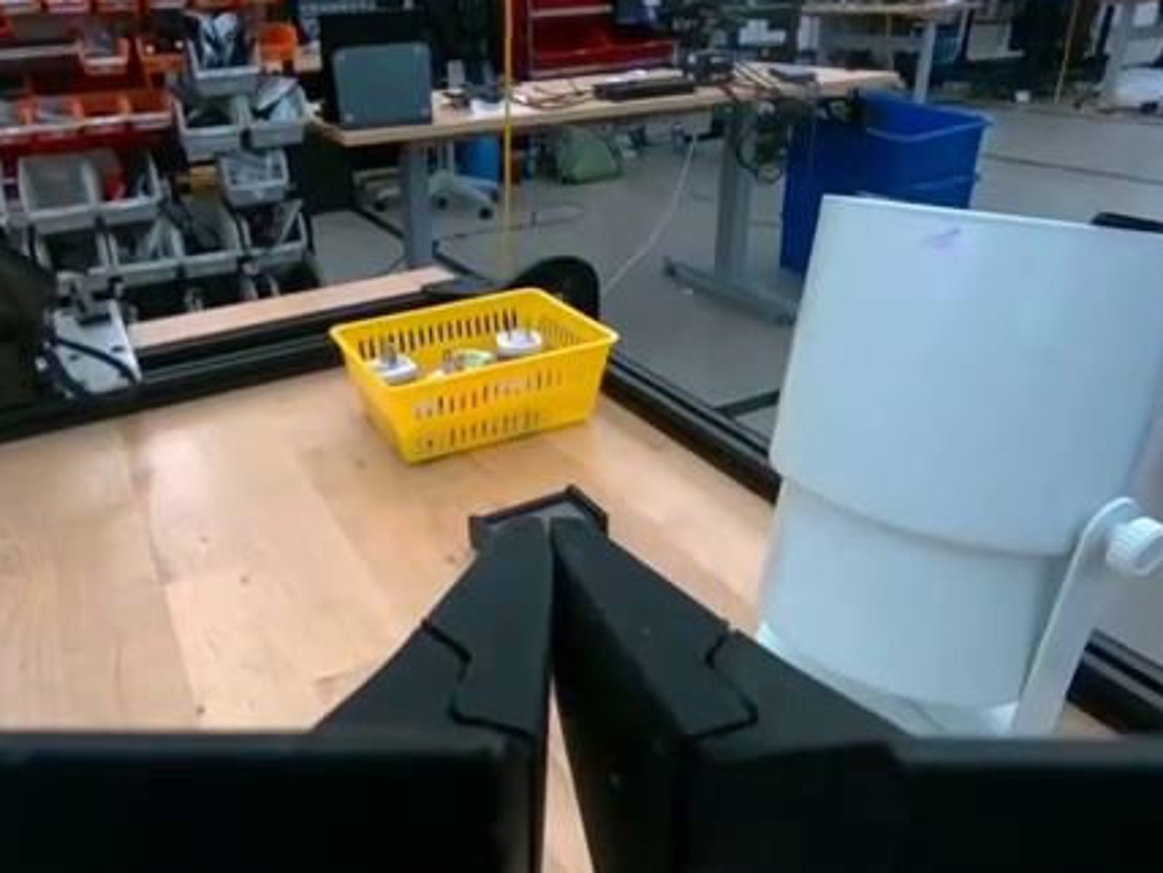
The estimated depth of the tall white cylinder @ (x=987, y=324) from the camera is 241 mm.
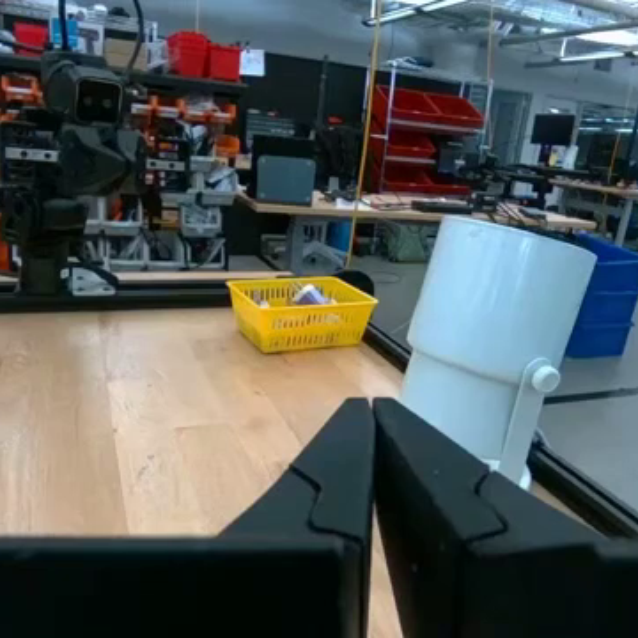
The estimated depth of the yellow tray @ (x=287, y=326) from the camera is 644 mm.
